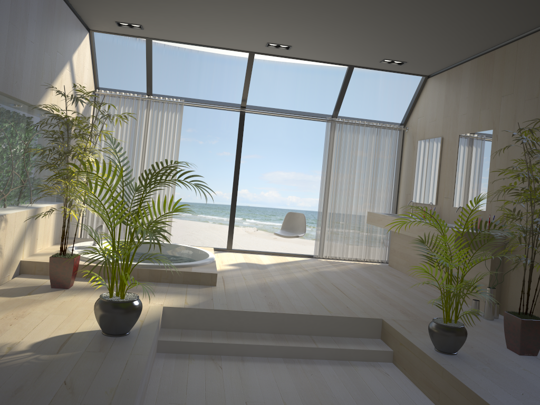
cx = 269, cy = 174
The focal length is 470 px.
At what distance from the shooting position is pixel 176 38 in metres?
5.89

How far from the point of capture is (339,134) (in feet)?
22.8

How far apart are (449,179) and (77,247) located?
442cm

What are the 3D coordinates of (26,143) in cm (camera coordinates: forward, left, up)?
(431, 225, 28)

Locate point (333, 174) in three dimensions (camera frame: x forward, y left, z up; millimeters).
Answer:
(6879, -929, -5)

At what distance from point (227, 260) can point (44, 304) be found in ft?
9.30

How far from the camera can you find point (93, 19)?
5448 mm

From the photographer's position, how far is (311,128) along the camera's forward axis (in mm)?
17177

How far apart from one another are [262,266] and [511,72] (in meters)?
3.56

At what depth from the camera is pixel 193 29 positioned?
17.9 feet

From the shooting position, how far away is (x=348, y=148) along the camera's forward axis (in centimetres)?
692

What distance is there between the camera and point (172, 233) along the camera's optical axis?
54.5 feet

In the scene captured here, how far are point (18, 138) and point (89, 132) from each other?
1.97ft

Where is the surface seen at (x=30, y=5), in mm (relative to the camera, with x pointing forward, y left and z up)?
(3974, 2036, 1438)

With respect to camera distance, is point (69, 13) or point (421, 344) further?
point (69, 13)

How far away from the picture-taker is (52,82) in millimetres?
4721

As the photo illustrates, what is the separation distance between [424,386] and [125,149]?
15.8 ft

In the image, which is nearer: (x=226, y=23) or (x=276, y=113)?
(x=226, y=23)

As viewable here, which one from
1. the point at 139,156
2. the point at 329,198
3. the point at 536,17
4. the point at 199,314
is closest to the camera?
the point at 199,314

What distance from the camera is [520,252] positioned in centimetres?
433

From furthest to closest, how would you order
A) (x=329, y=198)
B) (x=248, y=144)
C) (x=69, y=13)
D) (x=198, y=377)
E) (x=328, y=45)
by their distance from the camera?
(x=248, y=144) > (x=329, y=198) > (x=328, y=45) > (x=69, y=13) > (x=198, y=377)

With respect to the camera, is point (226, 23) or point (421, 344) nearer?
point (421, 344)

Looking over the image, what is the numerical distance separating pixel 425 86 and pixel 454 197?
1836 mm
